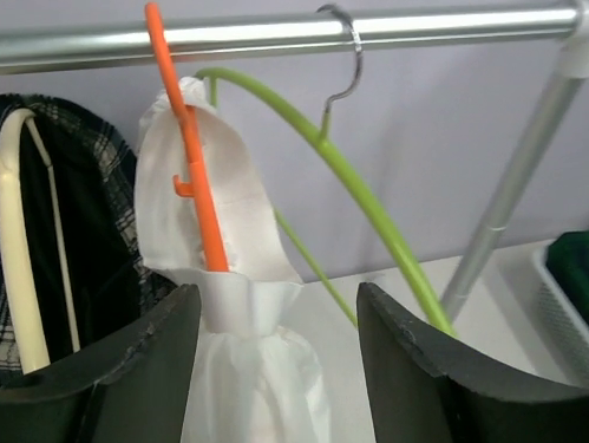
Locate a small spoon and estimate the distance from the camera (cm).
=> This image doesn't seem to have a small spoon in it.
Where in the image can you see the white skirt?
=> x=244, y=343
